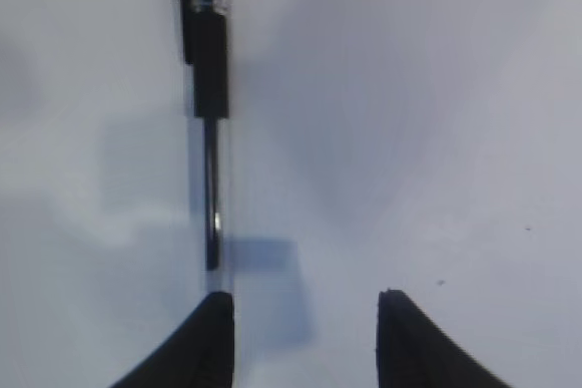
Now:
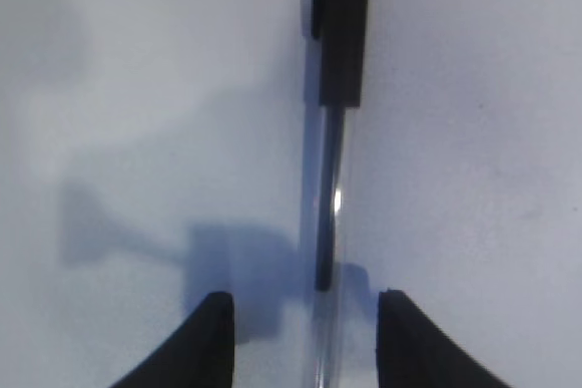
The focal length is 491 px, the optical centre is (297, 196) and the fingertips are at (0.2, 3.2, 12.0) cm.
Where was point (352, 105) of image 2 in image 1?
[222, 117]
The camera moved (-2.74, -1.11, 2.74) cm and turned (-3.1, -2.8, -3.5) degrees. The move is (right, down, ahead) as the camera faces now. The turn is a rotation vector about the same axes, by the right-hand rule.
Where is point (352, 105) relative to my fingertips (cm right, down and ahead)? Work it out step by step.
In image 1: (222, 117)
Lens distortion: small
With the camera's turn undone = (222, 117) rotated by (3.1, 2.8, 3.5) degrees = (252, 86)
Shift in x = 252 - 352 = -100 px
Pixels from centre = 252 - 297 = -45 px
Depth = (focal length * move right - pixels from centre * move ahead) / shift = (491 * (-2.74) - (-45) * 2.74) / (-100) = (-1345.34 - (-123.3)) / (-100) = -1222.04 / (-100) = 12.2 cm
Right of the camera = (x - centre x) * depth / focal length = (352 - 297) * 12.2 / 491 = 1.4 cm
Down from the camera = (y - centre y) * depth / focal length = (105 - 196) * 12.2 / 491 = -2.3 cm
From the fingertips = (right, down, depth) - fingertips = (1.4, -2.3, 12.2) - (0.2, 3.2, 12.0) = (1.2, -5.5, 0.2) cm
Would closing now pinch that exact spot? no
